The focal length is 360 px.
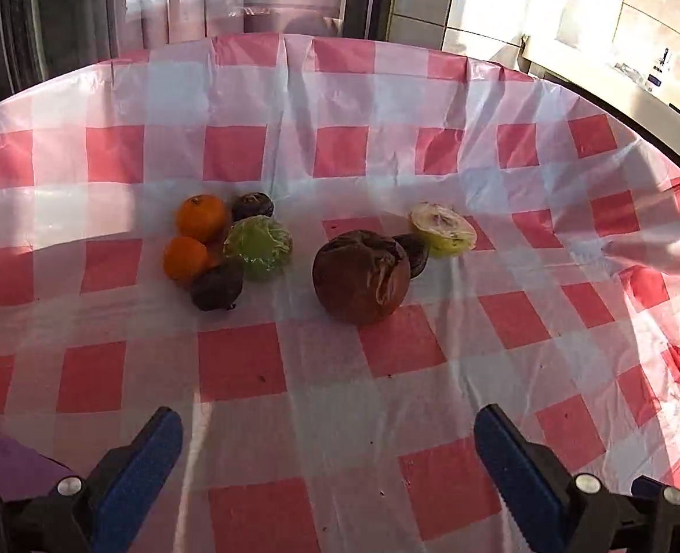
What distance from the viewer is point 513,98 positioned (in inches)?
13.57

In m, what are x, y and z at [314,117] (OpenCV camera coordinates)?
(-0.023, -0.150, 0.313)

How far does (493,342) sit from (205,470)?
8.88 inches

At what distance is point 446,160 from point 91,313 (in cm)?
38.4

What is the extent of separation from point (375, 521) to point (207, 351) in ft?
0.505

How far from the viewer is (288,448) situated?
0.624 feet

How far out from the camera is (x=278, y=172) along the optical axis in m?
0.333

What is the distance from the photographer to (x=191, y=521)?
0.150 meters

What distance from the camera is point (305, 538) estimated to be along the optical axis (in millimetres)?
153

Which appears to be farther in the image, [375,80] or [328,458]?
[375,80]

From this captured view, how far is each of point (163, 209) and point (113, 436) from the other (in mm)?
207

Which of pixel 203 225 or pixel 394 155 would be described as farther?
pixel 394 155

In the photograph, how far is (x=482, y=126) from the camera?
1.183 ft

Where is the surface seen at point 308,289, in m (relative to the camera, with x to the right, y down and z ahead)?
(-0.024, 0.010, 0.277)

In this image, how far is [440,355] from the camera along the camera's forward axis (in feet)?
0.813

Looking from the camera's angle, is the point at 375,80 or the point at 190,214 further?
the point at 375,80

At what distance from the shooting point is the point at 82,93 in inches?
8.22
